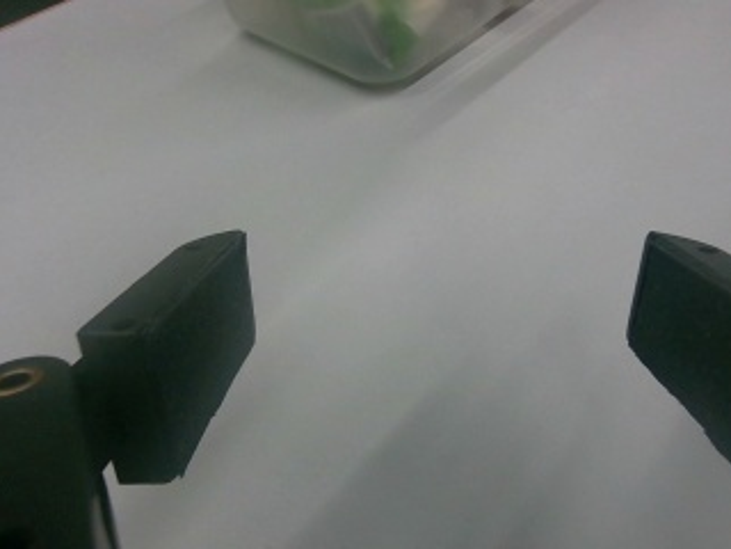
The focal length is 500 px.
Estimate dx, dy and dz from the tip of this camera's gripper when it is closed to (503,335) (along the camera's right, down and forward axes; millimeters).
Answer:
(21, 16, 31)

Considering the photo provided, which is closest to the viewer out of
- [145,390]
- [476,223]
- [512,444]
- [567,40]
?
[145,390]

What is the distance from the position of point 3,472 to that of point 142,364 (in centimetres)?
2.0

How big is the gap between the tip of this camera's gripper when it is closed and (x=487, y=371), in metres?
0.04

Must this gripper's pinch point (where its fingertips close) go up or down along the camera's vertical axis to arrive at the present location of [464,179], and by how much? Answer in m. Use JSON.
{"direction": "up", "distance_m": 0.038}

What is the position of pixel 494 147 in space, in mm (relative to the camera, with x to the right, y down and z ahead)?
(52, -51, 194)

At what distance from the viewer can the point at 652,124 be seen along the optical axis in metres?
0.19

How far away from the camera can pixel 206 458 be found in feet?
0.44

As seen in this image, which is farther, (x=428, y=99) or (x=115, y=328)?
(x=428, y=99)

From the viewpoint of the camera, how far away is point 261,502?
124 millimetres

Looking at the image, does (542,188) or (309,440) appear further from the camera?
(542,188)

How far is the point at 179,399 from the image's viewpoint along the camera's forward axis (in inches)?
3.10

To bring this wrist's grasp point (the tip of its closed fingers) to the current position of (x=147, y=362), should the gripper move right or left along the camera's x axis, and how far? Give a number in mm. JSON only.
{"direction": "left", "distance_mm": 50}

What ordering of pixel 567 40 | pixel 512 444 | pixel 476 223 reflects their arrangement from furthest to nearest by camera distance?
1. pixel 567 40
2. pixel 476 223
3. pixel 512 444

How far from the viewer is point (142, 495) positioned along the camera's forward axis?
13.1 cm

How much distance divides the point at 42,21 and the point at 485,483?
0.39 m

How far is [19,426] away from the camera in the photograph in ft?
0.20

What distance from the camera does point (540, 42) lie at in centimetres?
23.8

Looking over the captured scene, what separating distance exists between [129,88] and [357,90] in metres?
0.12

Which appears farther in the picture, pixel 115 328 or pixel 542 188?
pixel 542 188

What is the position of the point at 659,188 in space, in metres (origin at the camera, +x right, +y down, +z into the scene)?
(0.104, -0.030, 0.166)

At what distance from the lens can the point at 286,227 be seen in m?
0.18

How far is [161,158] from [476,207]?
0.457ft

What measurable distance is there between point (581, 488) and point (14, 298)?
0.19 metres

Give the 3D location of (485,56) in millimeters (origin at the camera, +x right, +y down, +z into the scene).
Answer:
(59, -106, 237)

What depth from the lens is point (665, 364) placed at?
89 millimetres

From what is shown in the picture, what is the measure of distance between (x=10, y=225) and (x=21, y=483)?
7.60 inches
